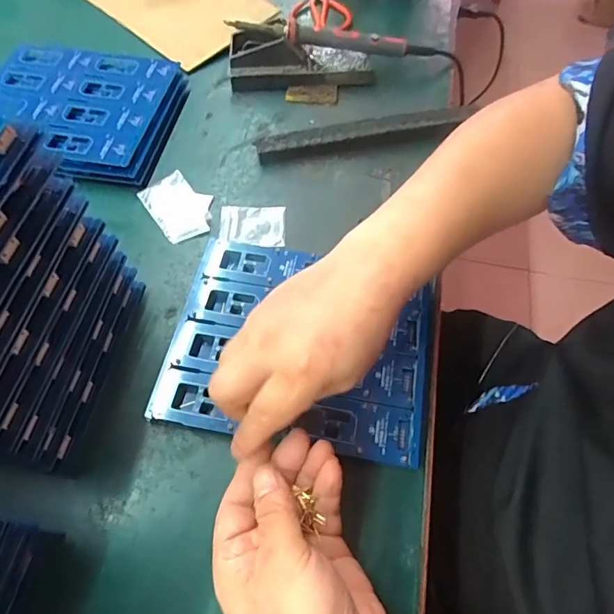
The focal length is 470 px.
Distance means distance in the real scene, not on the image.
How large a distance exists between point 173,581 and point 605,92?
414 mm

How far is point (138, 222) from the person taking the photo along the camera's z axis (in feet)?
1.449

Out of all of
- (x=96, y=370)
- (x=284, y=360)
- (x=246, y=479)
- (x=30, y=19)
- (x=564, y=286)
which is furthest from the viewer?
(x=564, y=286)

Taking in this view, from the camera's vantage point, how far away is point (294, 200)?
0.456m

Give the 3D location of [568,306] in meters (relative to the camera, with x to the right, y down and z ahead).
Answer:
(0.488, -0.001, 0.876)

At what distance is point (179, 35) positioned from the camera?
581 mm

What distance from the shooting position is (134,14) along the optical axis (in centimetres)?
59.8

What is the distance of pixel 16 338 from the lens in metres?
0.281

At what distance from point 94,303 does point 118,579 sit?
7.37 inches

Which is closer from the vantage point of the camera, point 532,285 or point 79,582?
point 79,582

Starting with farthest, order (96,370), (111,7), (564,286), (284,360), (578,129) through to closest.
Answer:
(564,286) > (111,7) > (96,370) > (578,129) > (284,360)

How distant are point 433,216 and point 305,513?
19.4 centimetres

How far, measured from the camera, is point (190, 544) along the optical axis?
12.06 inches

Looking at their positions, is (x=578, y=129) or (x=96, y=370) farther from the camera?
(x=96, y=370)

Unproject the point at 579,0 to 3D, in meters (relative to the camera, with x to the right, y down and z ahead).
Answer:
(1.183, -1.331, 2.036)

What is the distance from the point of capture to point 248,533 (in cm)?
26.1

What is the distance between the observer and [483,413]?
42.0 cm

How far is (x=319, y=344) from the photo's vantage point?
0.829 ft

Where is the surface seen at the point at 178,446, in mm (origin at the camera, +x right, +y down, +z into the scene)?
(-92, 100, 335)

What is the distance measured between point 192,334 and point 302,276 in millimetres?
122

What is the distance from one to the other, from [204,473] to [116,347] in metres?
0.128

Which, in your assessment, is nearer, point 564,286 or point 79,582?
point 79,582

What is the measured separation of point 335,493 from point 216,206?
28.8cm
